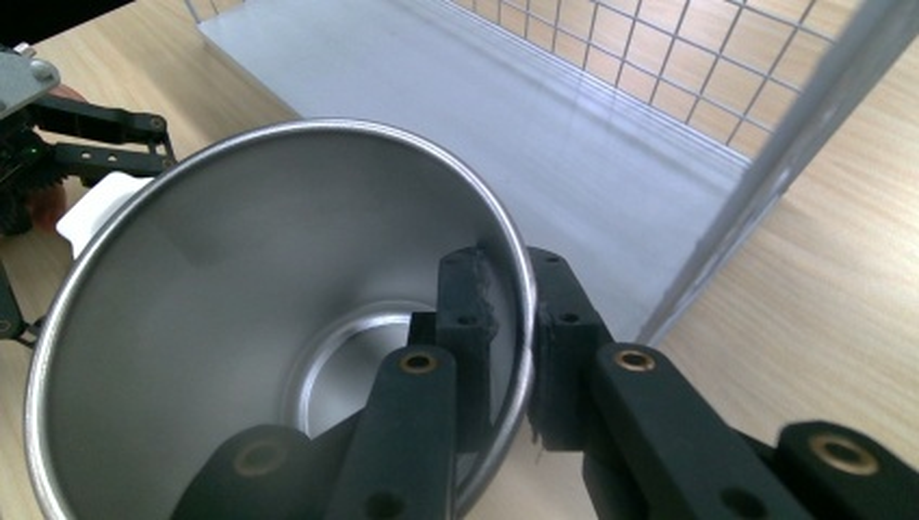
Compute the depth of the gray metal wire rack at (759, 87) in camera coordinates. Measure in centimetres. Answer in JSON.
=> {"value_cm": 24}
